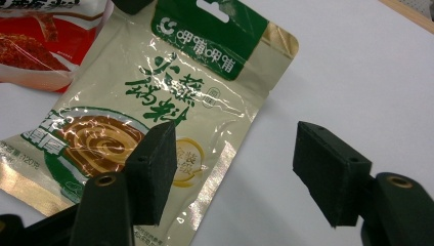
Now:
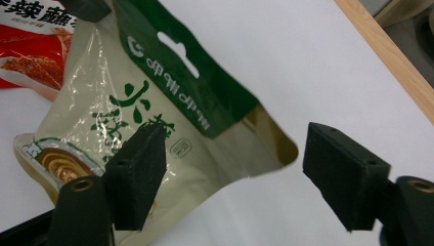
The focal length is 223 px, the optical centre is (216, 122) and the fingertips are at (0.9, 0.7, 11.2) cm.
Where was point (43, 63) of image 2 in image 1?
[19, 40]
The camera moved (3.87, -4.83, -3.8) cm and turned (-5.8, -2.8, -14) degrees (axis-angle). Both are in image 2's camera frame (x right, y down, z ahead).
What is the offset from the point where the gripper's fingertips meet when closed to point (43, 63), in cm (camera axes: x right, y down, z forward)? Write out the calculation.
Same point in image 1: (19, 40)
Lens distortion: small
Corrected for the turn = (19, 40) rotated by (5.8, 2.8, 14) degrees = (56, -28)
Disparity in y = -28 − 63 = -91 px
Pixels from centre = -28 − 122 = -150 px
Depth = (focal length × move down − pixels from centre × move ahead) ÷ disparity = (223 × (-4.83) − (-150) × (-3.8)) ÷ (-91) = (-1077.09 − 570) ÷ (-91) = -1647.09 ÷ (-91) = 18.1 cm
Right of the camera ≈ -14.2 cm
Down from the camera ≈ -4.9 cm
From the fingertips = (right, down, depth) − fingertips = (-14.2, -4.9, 18.1) − (0.9, 0.7, 11.2) = (-15.1, -5.6, 6.9) cm
Is that point where the fingertips would close? no
